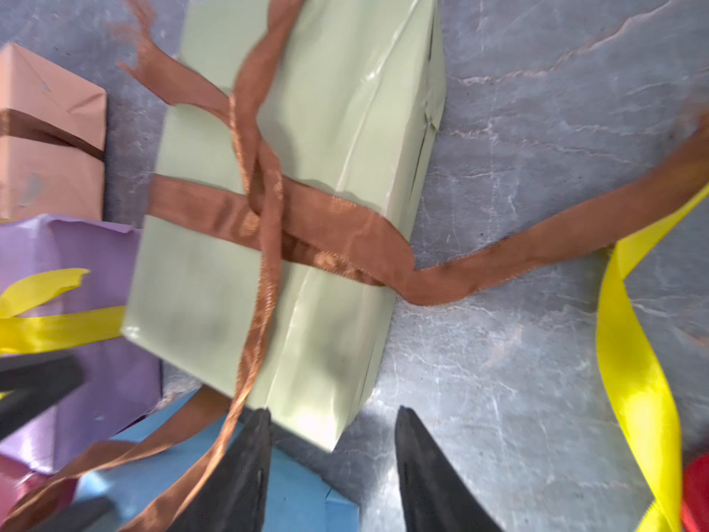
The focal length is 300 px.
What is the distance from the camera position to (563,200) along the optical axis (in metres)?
0.152

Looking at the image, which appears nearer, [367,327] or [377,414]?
[367,327]

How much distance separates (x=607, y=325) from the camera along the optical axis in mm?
142

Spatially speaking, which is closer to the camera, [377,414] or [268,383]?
[268,383]

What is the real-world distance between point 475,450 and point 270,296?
0.131 meters

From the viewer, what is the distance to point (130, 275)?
0.664ft

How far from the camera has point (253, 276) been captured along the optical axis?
0.423 ft

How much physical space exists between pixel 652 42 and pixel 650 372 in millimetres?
135

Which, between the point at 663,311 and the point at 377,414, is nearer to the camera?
the point at 663,311

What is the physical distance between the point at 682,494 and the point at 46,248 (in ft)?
1.060

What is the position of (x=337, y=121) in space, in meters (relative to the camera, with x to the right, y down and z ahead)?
(-0.007, -0.054, 0.117)

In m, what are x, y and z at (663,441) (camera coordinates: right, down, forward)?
(0.120, 0.064, 0.129)

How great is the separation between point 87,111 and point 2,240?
13.1 cm

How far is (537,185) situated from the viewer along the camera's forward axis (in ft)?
0.511

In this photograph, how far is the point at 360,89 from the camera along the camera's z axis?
0.113 meters

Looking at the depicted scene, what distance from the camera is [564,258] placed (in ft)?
0.492

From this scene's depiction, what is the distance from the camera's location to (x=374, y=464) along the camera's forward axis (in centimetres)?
17.7
